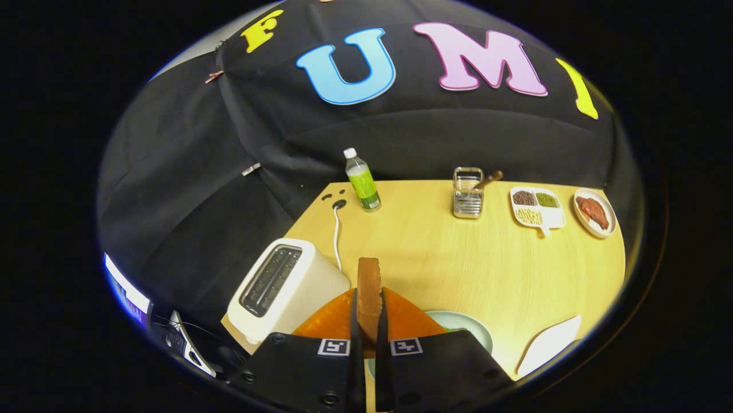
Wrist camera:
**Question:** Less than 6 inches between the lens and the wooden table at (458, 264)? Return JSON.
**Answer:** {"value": false}

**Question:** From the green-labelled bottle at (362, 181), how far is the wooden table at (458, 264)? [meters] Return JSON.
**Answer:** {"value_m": 0.341}

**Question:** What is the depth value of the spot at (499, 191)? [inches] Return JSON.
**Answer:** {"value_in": 18.6}

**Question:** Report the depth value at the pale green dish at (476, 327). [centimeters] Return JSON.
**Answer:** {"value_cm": 21.1}

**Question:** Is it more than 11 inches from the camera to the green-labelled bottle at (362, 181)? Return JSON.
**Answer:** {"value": true}

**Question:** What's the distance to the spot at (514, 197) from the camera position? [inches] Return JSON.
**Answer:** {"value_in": 16.2}

